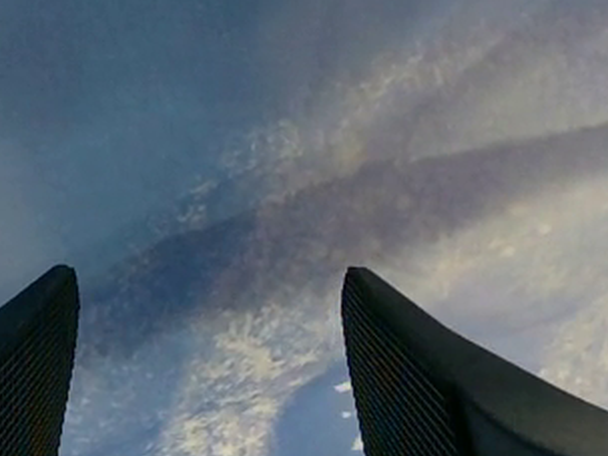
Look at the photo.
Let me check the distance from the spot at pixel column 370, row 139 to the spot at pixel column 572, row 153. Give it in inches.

2.0 inches

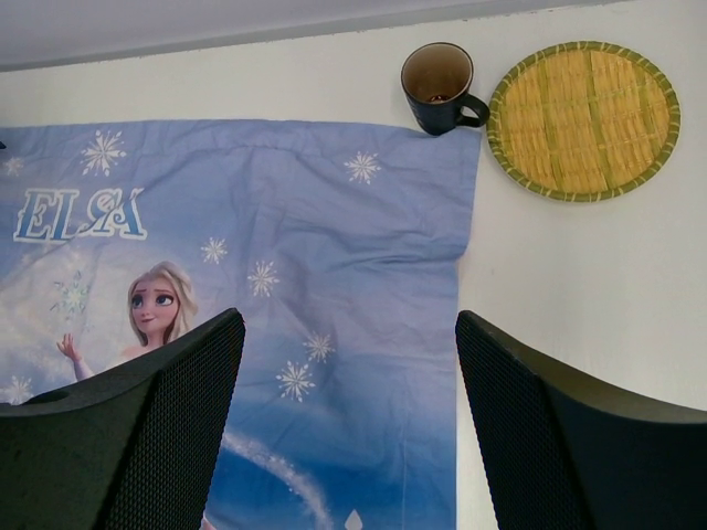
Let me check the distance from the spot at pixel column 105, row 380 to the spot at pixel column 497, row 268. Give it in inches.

16.0 inches

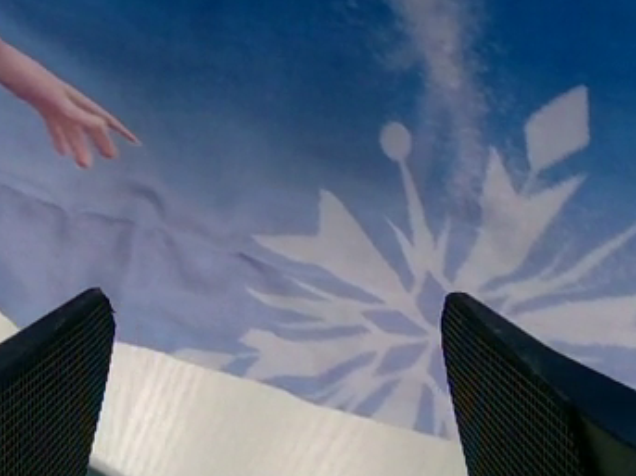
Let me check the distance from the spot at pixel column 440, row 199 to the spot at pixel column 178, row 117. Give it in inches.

3.0 inches

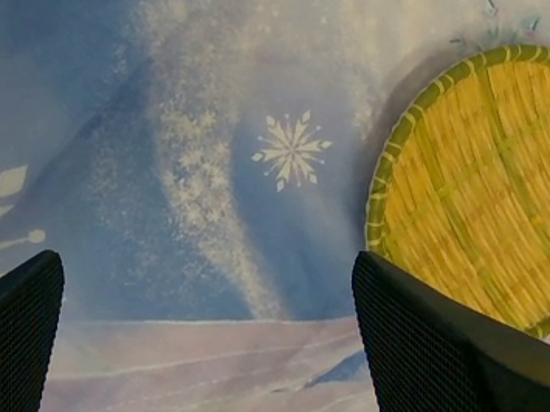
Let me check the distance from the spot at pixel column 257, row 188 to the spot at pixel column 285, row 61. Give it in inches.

2.6 inches

